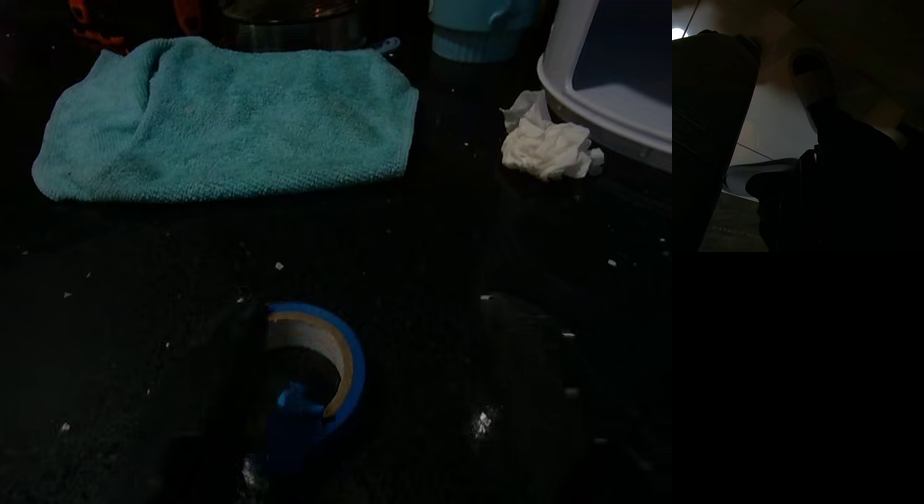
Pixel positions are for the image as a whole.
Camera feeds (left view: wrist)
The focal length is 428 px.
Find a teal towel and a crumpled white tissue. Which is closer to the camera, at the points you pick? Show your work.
Teal towel: at (232, 116), depth ≈ 26.0 cm
Crumpled white tissue: at (546, 147), depth ≈ 23.3 cm
Comparison: 23.3 < 26.0
Closer: crumpled white tissue
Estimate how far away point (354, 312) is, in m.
0.172
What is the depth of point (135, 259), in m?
0.199
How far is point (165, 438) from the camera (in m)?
0.065
